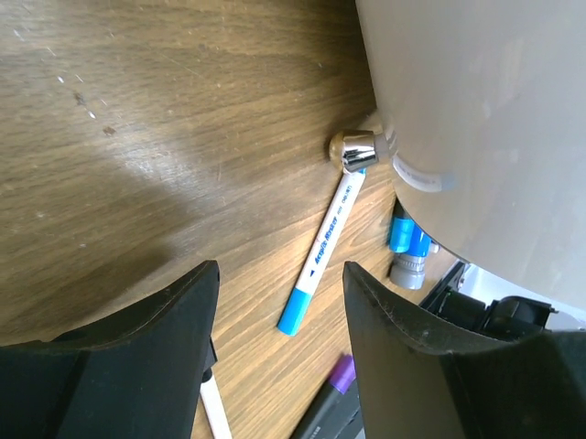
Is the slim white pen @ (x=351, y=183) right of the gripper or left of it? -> right
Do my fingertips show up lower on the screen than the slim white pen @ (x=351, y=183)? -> yes
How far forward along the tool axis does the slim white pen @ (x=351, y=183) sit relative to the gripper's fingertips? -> 9 centimeters
